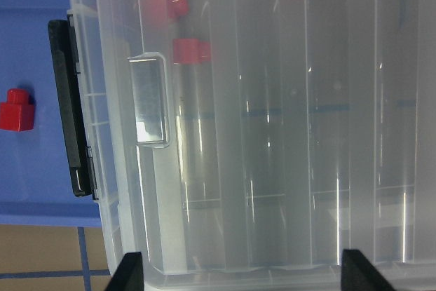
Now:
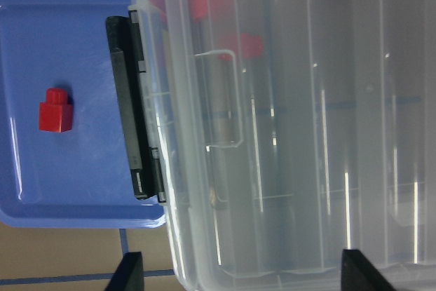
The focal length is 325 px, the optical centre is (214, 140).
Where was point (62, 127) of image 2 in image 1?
[21, 126]
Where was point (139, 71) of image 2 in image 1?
[76, 72]
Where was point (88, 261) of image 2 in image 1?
[47, 259]
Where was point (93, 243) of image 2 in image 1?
[52, 241]
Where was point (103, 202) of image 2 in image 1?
[62, 201]
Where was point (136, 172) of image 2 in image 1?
[75, 170]
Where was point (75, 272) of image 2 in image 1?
[34, 269]
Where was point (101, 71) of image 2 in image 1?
hidden
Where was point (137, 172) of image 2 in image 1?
[76, 169]
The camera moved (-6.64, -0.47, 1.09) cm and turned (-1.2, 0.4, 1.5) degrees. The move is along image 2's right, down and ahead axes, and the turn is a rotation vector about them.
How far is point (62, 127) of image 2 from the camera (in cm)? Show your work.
Match in image 1: (21, 126)
Lens distortion: small
Corrected for the turn = (21, 126) rotated by (1.2, -0.4, -1.5) degrees = (17, 124)
Shift in x = 17 - 62 = -45 px
Pixels from centre = 17 - 214 = -197 px
Depth = (focal length * move right - pixels from centre * move ahead) / shift = (325 * (-6.64) - (-197) * 1.09) / (-45) = (-2158 - (-214.73)) / (-45) = -1943.27 / (-45) = 43.2 cm
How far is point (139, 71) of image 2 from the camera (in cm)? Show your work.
Match in image 1: (76, 72)
Lens distortion: small
Corrected for the turn = (76, 72) rotated by (1.2, -0.4, -1.5) degrees = (71, 68)
Shift in x = 71 - 139 = -68 px
Pixels from centre = 71 - 214 = -143 px
Depth = (focal length * move right - pixels from centre * move ahead) / shift = (325 * (-6.64) - (-143) * 1.09) / (-68) = (-2158 - (-155.87)) / (-68) = -2002.13 / (-68) = 29.4 cm
